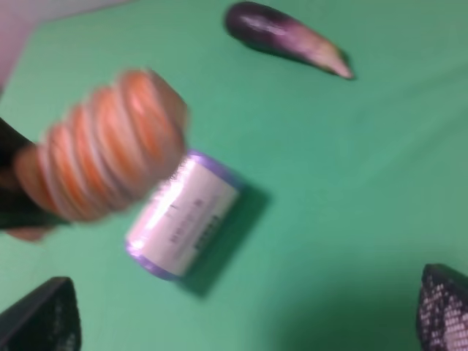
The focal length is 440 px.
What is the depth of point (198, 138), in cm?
50.0
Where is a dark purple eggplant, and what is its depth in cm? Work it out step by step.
Pixel: (285, 36)
Opposite edges: (285, 57), (297, 20)
Apparent size = √((297 − 285)² + (57 − 20)²) = 39 px
True size ≈ 3.8 cm
Distance from the camera = focal length × true size / apparent size = 440 × 3.8 / 39 = 42.9 cm
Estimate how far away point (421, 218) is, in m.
0.342
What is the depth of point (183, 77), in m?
0.558
